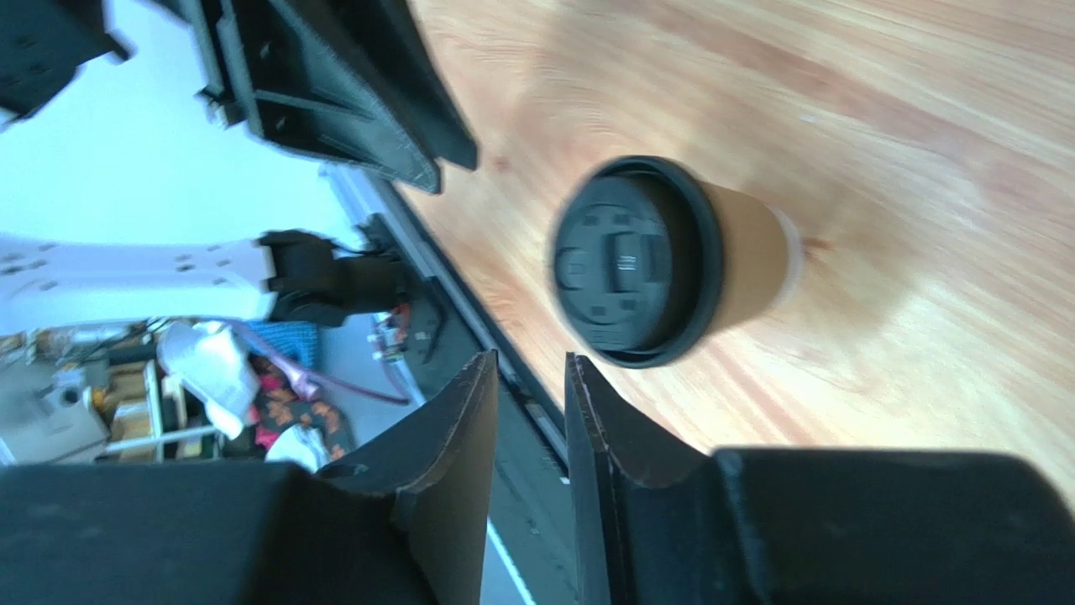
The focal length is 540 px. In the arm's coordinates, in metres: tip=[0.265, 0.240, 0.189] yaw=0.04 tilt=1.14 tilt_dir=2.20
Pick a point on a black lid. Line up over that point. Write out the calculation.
Black lid: at (640, 250)
Where the gripper would land: (713, 340)
Offset right in the picture ≈ -0.018 m
Offset up in the picture ≈ 0.034 m
Picture right, in the arm's axes = (cos(yaw), sin(yaw)) = (cos(0.04), sin(0.04)) = (0.999, 0.040)
Picture up, in the arm's axes = (-sin(yaw), cos(yaw)) = (-0.040, 0.999)
Move = offset right × picture right + offset up × picture up = -0.018 × (0.999, 0.040) + 0.034 × (-0.040, 0.999) = (-0.019, 0.033) m
New position = tip + move = (0.265, 0.240) + (-0.019, 0.033) = (0.246, 0.273) m
Length of the move = √((-0.019)² + 0.033²) = 0.038 m
Lined up before moving (within 0.02 m)? 0.038 ≥ 0.02, so no
